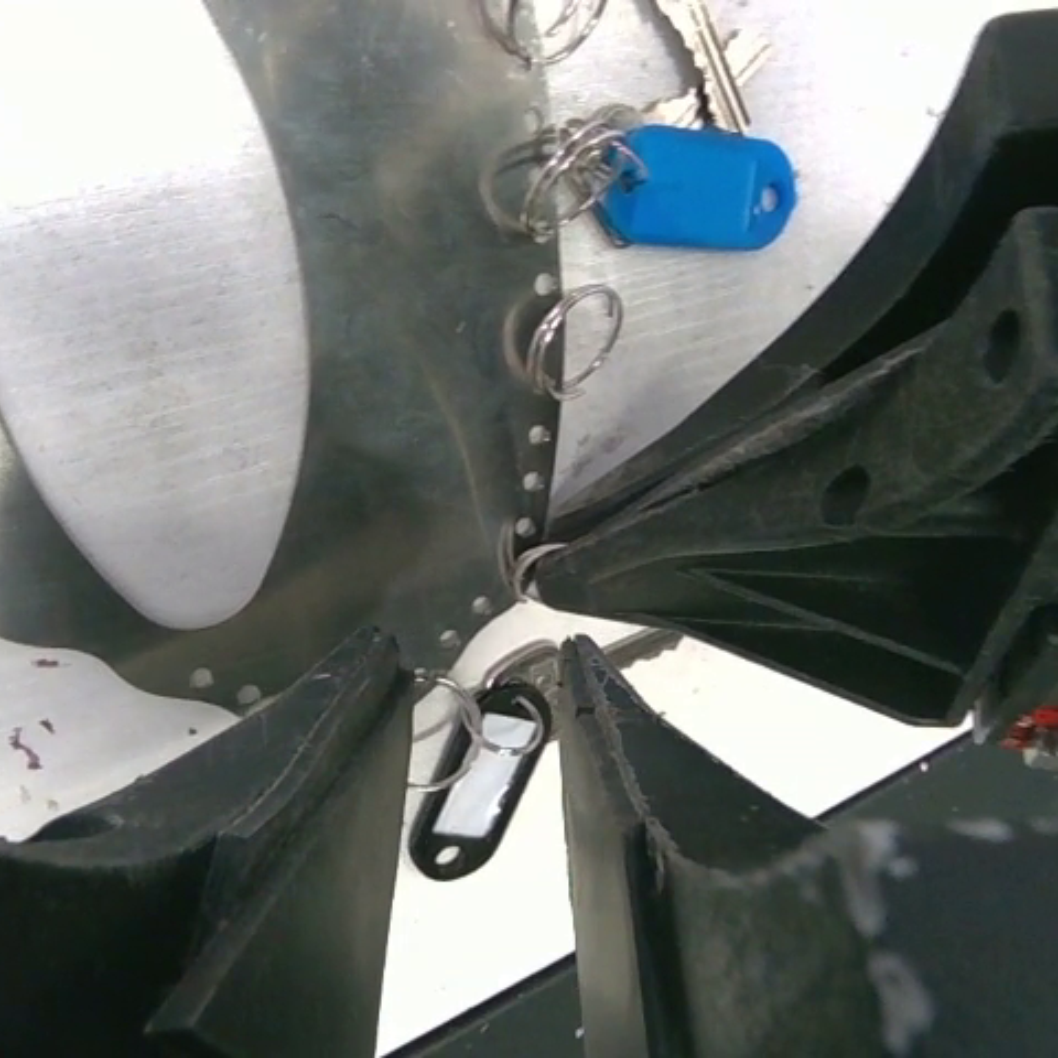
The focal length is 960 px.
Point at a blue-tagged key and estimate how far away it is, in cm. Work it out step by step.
Position in the image: (699, 197)
Edges: (694, 248), (702, 129)
Size in the image = sqrt((702 - 694)^2 + (248 - 129)^2) = 119 px
Actual size ≈ 2.2 cm
Distance from the camera = focal length * actual size / size in the image = 960 * 2.2 / 119 = 17.7 cm
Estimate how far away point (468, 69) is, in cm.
16.5
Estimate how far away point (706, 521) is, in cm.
15.1
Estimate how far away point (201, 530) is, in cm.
16.7
